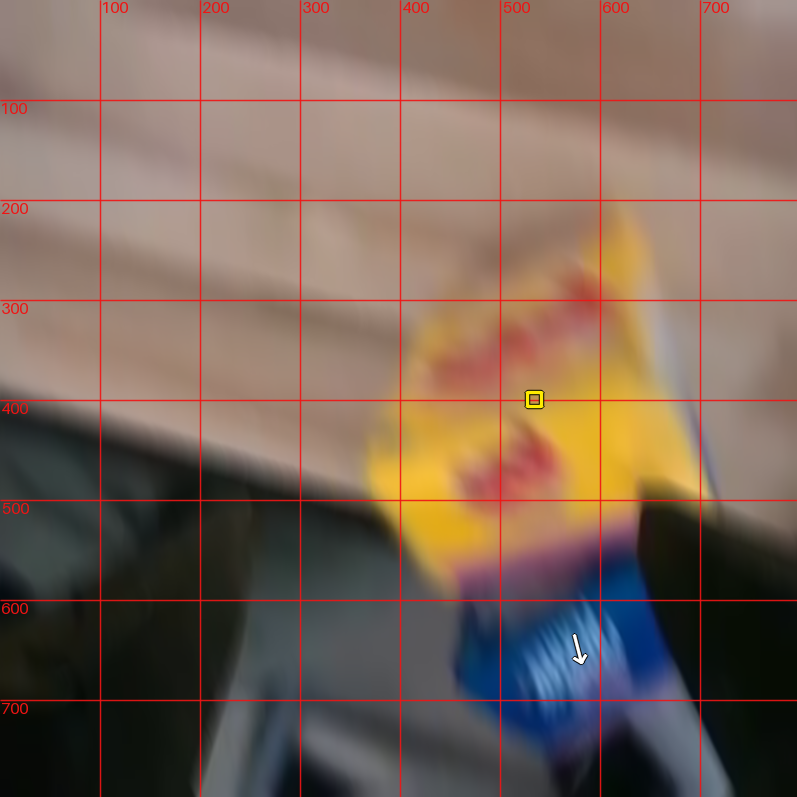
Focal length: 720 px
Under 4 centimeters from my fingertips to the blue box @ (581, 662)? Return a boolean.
False

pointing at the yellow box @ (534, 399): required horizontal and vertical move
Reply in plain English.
Go 2.1 centimeters right and 0.2 centimeters up.

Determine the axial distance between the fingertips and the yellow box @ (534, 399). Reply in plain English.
The yellow box @ (534, 399) is 4.7 centimeters ahead.

